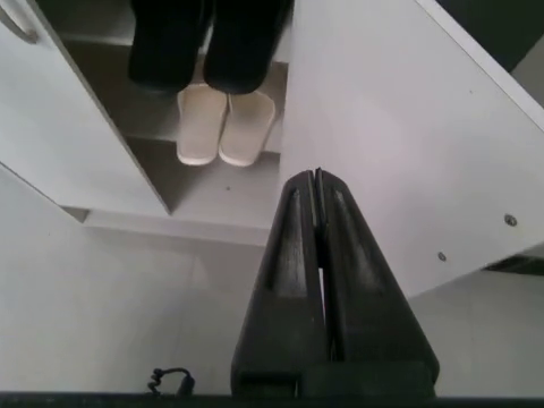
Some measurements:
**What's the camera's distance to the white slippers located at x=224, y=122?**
681 mm

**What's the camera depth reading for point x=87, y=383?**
855 mm

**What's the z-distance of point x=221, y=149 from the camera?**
663 mm

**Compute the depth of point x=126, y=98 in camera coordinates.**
735 mm

